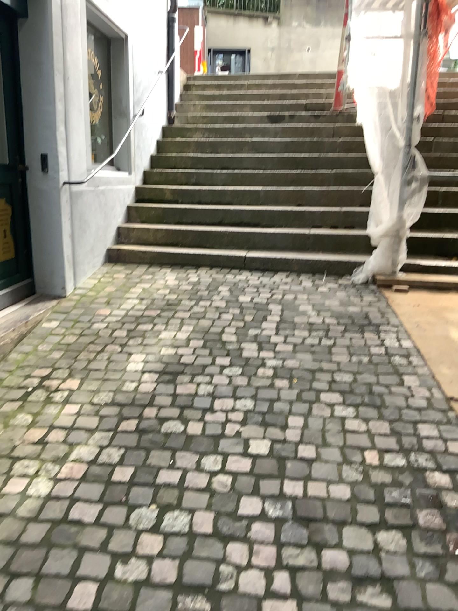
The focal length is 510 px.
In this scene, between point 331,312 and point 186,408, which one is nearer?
point 186,408

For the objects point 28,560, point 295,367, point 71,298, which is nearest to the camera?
point 28,560

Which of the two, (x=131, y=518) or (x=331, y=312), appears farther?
(x=331, y=312)

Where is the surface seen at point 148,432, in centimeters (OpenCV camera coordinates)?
(-35, 58, 222)

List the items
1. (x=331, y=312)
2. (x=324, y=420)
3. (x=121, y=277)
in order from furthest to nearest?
(x=121, y=277)
(x=331, y=312)
(x=324, y=420)

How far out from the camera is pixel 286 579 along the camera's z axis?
5.05ft

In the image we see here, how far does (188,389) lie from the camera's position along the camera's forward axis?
255 centimetres

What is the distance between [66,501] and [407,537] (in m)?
1.19

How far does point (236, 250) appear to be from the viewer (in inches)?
179

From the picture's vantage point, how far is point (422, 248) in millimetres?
4336

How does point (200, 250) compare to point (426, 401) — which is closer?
point (426, 401)

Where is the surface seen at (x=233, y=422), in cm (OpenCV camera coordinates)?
(3, 56, 229)

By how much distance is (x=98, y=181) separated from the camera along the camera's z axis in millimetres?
4145

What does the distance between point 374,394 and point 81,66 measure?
10.1ft

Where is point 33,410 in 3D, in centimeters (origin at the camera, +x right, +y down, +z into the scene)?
(-91, 52, 239)

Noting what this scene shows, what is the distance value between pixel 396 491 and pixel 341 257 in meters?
2.64

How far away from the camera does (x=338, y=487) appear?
74.9 inches

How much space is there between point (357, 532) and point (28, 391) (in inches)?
66.6

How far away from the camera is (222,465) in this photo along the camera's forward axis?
202cm

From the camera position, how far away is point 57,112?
11.5 feet

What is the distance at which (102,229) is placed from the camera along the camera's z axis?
14.3 ft

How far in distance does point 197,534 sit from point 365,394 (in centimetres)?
114

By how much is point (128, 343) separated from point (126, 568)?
1.57 meters
